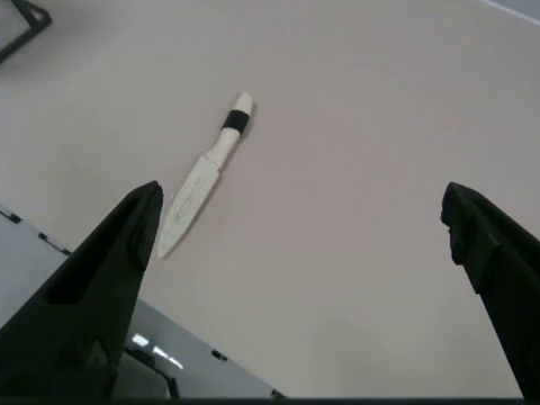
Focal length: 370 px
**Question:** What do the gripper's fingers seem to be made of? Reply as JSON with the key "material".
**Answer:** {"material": "plastic"}

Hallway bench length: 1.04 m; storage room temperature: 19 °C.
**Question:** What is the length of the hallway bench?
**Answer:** 1.04 m

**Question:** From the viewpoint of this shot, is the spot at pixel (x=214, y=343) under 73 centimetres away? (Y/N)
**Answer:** Y

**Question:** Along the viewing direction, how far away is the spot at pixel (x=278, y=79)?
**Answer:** approx. 42.4 centimetres

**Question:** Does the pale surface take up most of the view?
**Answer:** Yes, it does.

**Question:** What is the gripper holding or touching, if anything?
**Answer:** Nothing.

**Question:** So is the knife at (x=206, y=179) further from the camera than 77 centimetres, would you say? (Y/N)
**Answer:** N

